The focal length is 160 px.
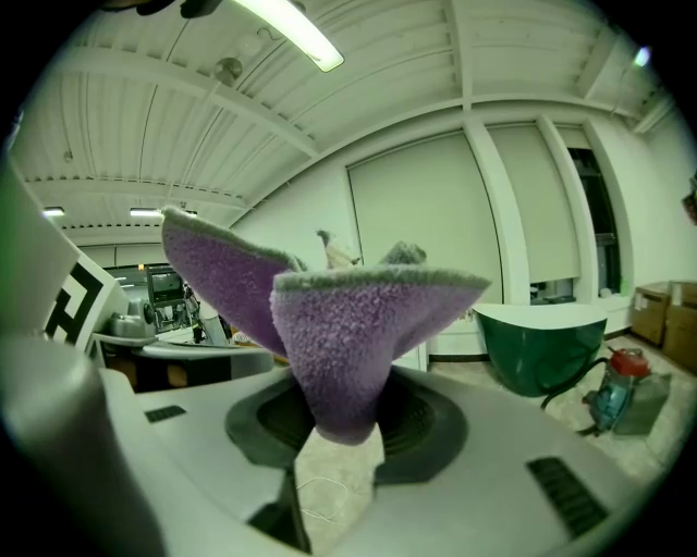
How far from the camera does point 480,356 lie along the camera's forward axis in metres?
1.28

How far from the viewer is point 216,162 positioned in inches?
61.55

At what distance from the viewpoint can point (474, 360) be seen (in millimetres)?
1307

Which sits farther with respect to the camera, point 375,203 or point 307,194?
point 307,194

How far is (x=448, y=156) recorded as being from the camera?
140.5cm

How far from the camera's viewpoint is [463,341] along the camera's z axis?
1.38 metres

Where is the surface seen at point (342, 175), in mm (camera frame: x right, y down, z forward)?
(-106, -1334, 1882)

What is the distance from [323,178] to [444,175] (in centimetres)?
149.5

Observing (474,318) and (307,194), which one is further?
(307,194)

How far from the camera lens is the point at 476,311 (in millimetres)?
1001

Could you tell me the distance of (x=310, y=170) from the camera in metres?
2.08

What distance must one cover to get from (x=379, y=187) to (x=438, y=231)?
86.9cm

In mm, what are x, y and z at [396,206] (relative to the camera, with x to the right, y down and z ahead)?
(528, -852, 1753)

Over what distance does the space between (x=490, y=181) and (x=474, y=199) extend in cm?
25.6

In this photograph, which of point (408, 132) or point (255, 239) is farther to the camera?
point (255, 239)

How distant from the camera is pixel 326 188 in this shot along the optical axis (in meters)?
1.99

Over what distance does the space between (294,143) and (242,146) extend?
717 mm

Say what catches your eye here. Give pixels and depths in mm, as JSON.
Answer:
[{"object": "purple cloth", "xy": [338, 325], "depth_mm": 58}]
